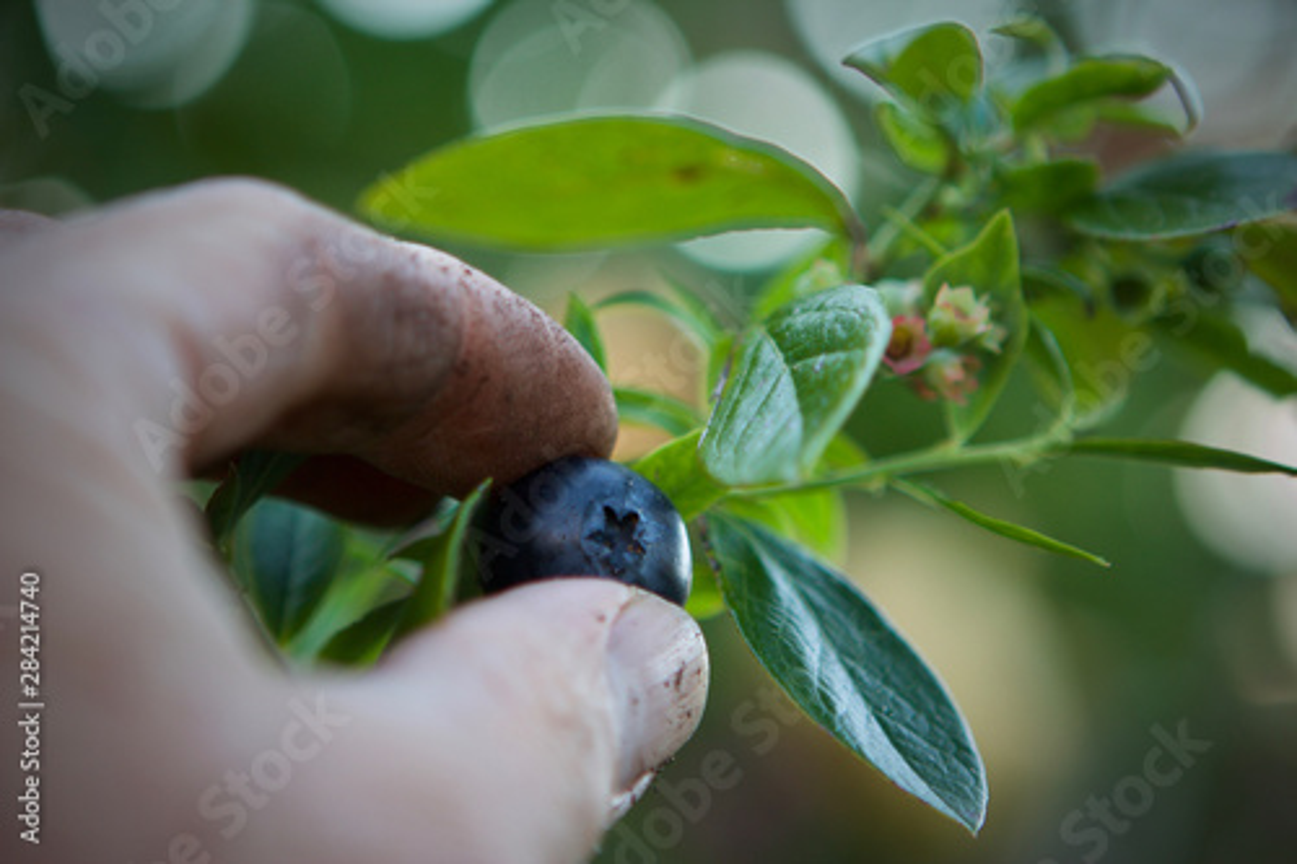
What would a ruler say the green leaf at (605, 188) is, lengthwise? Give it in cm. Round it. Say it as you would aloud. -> Four centimetres
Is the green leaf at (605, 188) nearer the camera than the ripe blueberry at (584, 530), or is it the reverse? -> The ripe blueberry
